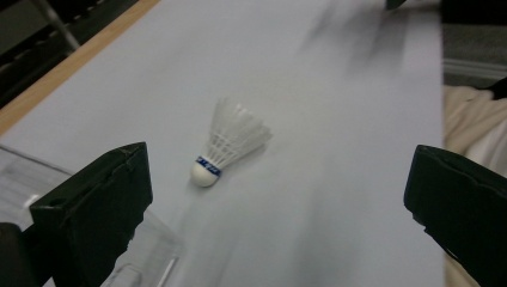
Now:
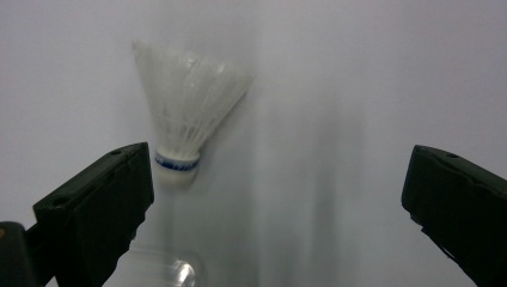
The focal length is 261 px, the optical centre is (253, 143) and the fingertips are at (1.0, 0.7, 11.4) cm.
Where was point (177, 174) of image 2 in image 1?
[205, 171]
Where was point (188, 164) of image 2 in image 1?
[215, 168]
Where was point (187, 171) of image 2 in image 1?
[212, 171]
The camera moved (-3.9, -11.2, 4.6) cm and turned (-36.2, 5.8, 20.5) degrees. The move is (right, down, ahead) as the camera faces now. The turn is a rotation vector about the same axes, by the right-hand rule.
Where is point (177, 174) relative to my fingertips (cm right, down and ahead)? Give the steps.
Match in image 1: (205, 171)
Lens distortion: small
Corrected for the turn = (205, 171) rotated by (36.2, -5.8, -20.5) degrees = (151, 19)
Parallax in y = 19 - 174 = -155 px
Pixels from centre = 19 - 143 = -124 px
Depth = (focal length * move down - pixels from centre * move ahead) / parallax = (261 * (-11.2) - (-124) * 4.6) / (-155) = (-2923.2 - (-570.4)) / (-155) = -2352.8 / (-155) = 15.2 cm
Right of the camera = (x - centre x) * depth / focal length = (177 - 253) * 15.2 / 261 = -4.4 cm
Down from the camera = (y - centre y) * depth / focal length = (174 - 143) * 15.2 / 261 = 1.8 cm
From the fingertips = (right, down, depth) - fingertips = (-4.4, 1.8, 15.2) - (1.0, 0.7, 11.4) = (-5.4, 1.1, 3.8) cm
Would closing now pinch that exact spot? no
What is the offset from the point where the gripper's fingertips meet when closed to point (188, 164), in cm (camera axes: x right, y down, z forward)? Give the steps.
Match in image 1: (215, 168)
Lens distortion: small
Corrected for the turn = (215, 168) rotated by (36.2, -5.8, -20.5) degrees = (160, 11)
Parallax in y = 11 - 164 = -153 px
Pixels from centre = 11 - 143 = -132 px
Depth = (focal length * move down - pixels from centre * move ahead) / parallax = (261 * (-11.2) - (-132) * 4.6) / (-153) = (-2923.2 - (-607.2)) / (-153) = -2316 / (-153) = 15.1 cm
Right of the camera = (x - centre x) * depth / focal length = (188 - 253) * 15.1 / 261 = -3.8 cm
Down from the camera = (y - centre y) * depth / focal length = (164 - 143) * 15.1 / 261 = 1.2 cm
From the fingertips = (right, down, depth) - fingertips = (-3.8, 1.2, 15.1) - (1.0, 0.7, 11.4) = (-4.8, 0.5, 3.7) cm
Would closing now pinch that exact spot? no
